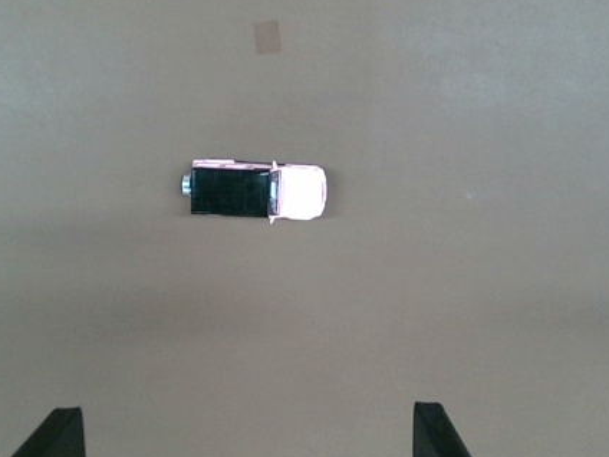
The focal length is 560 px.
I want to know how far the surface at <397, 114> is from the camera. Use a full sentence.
The depth of the surface at <397, 114> is 52.3 cm.

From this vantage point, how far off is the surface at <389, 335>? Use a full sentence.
The depth at the surface at <389, 335> is 56.4 cm.

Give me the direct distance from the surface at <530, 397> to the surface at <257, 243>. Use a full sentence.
The distance from the surface at <530, 397> to the surface at <257, 243> is 31.8 cm.

